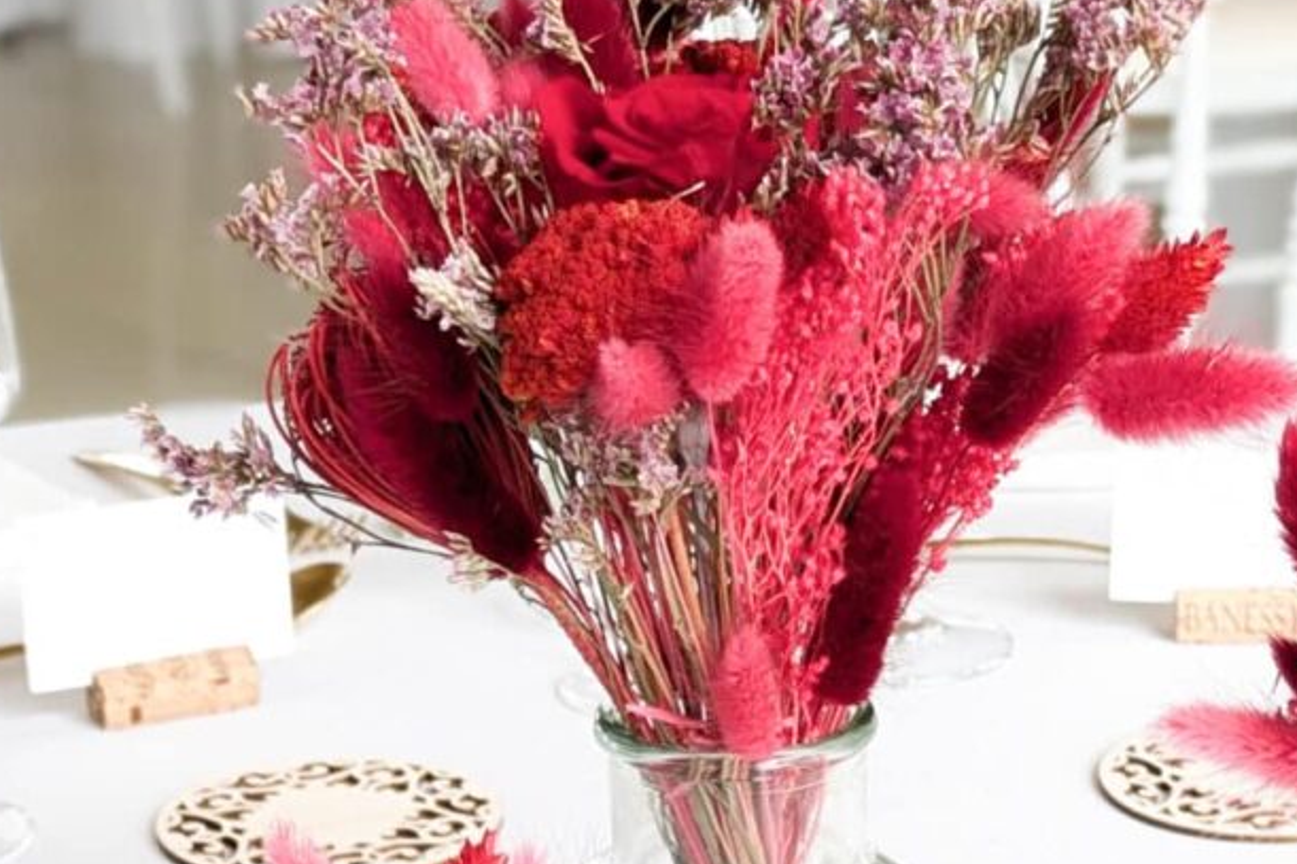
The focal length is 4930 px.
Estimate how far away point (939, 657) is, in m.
1.639
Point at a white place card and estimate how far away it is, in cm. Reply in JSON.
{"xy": [149, 589], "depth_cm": 159.0}
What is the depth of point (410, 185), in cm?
113.7
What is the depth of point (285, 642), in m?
1.627
